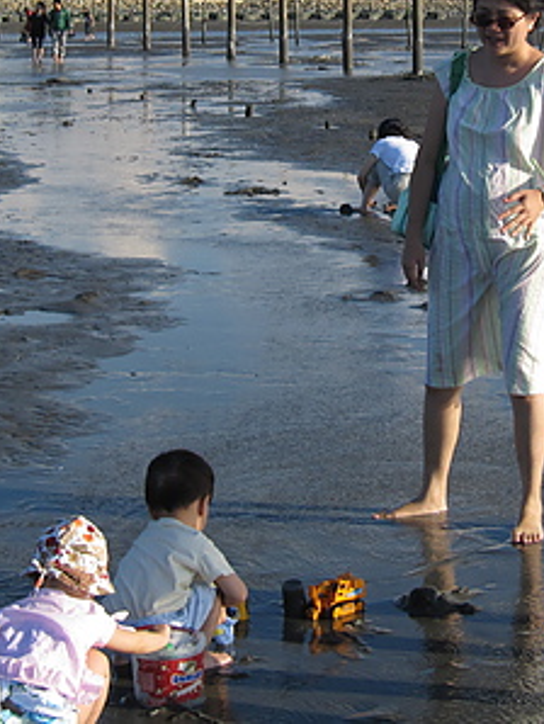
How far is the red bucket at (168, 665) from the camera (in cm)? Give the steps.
Endpoints: (170, 627), (170, 707)
Physical span ≈ 21.3 cm
Span in pixels = 707 − 627 = 80 px
Focal length ≈ 1740 px
Distance = focal length × physical span / span in pixels = 1740 × 21.3 / 80 = 463.3 cm
